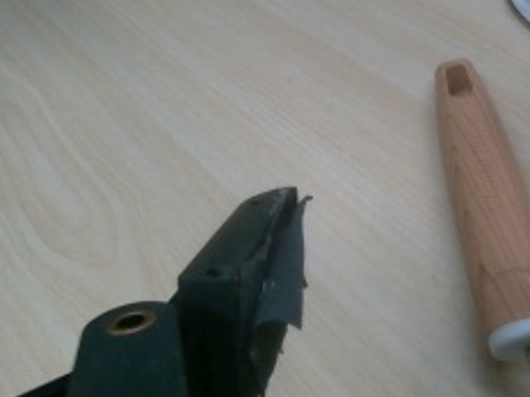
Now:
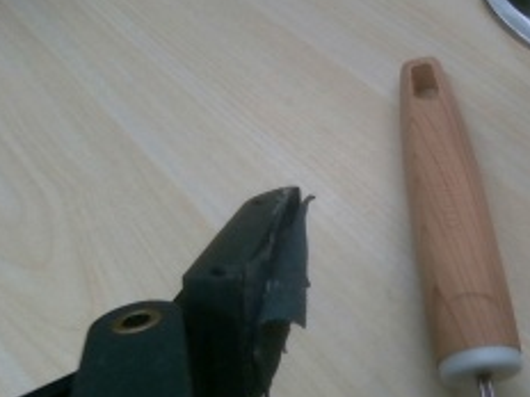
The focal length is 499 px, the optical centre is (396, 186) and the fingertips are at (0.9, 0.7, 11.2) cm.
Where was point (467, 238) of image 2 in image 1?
[508, 219]
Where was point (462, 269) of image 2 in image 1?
[506, 247]
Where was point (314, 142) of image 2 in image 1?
[355, 143]
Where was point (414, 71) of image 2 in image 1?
[448, 73]
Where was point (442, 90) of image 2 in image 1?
[475, 88]
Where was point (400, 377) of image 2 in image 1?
[449, 358]
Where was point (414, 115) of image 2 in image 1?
[451, 111]
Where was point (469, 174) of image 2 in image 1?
[507, 162]
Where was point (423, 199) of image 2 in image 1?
[464, 186]
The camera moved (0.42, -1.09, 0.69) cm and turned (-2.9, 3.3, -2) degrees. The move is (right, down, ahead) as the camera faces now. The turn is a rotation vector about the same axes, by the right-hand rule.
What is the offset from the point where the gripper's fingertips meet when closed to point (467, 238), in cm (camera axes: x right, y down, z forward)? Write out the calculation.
Match in image 1: (508, 219)
Lens distortion: small
With the camera's turn undone = (508, 219) rotated by (2.9, -3.3, 2) degrees = (477, 197)
Shift in y = 197 - 238 = -41 px
Pixels from centre = 197 - 186 = 11 px
Depth = (focal length × move down - pixels from centre × move ahead) / shift = (499 × (-1.09) - 11 × 0.69) / (-41) = (-543.91 - 7.59) / (-41) = -551.5 / (-41) = 13.5 cm
Right of the camera = (x - centre x) × depth / focal length = (467 - 396) × 13.5 / 499 = 1.9 cm
Down from the camera = (y - centre y) × depth / focal length = (238 - 186) × 13.5 / 499 = 1.4 cm
From the fingertips = (right, down, depth) - fingertips = (1.9, 1.4, 13.5) - (0.9, 0.7, 11.2) = (1.0, 0.7, 2.3) cm
Is that point where the fingertips would close? no
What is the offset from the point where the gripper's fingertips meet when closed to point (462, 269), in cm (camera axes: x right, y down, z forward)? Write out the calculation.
Match in image 1: (506, 247)
Lens distortion: small
With the camera's turn undone = (506, 247) rotated by (2.9, -3.3, 2) degrees = (474, 224)
Shift in y = 224 - 269 = -45 px
Pixels from centre = 224 - 186 = 38 px
Depth = (focal length × move down - pixels from centre × move ahead) / shift = (499 × (-1.09) - 38 × 0.69) / (-45) = (-543.91 - 26.22) / (-45) = -570.13 / (-45) = 12.7 cm
Right of the camera = (x - centre x) × depth / focal length = (462 - 396) × 12.7 / 499 = 1.7 cm
Down from the camera = (y - centre y) × depth / focal length = (269 - 186) × 12.7 / 499 = 2.1 cm
From the fingertips = (right, down, depth) - fingertips = (1.7, 2.1, 12.7) - (0.9, 0.7, 11.2) = (0.8, 1.4, 1.5) cm
Is that point where the fingertips would close? no
